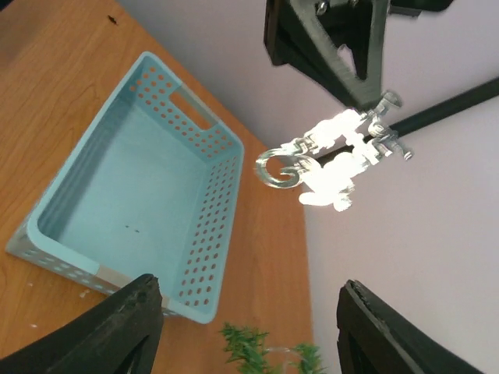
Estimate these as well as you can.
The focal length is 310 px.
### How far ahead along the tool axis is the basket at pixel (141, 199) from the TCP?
0.286 m

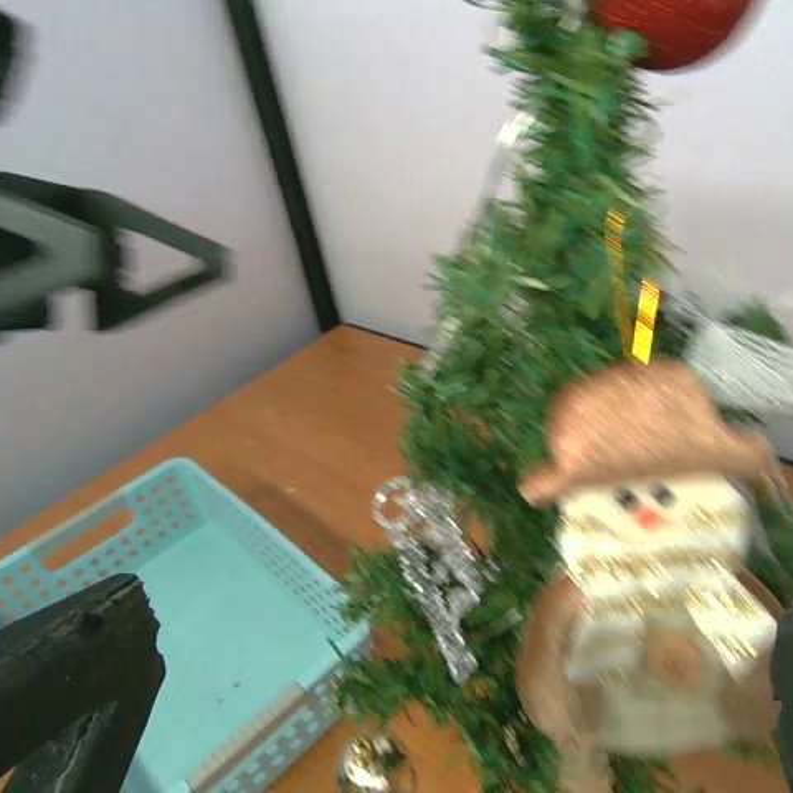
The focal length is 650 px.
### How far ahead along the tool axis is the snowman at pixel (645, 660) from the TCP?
0.058 m

